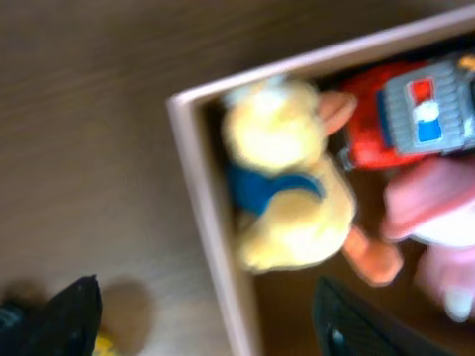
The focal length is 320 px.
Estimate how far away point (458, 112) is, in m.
0.150
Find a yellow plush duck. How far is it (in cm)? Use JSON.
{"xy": [290, 189], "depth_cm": 15.0}
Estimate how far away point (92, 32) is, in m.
0.249
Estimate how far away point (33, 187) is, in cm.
27.7
